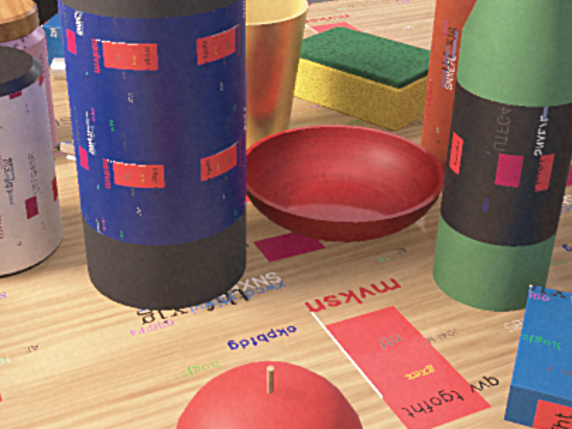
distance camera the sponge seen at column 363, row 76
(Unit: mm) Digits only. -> 625
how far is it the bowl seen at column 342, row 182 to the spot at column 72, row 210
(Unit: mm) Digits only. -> 171
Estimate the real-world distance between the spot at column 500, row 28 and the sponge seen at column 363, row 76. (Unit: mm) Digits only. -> 252
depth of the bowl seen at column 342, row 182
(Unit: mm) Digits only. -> 551
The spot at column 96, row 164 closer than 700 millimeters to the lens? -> yes
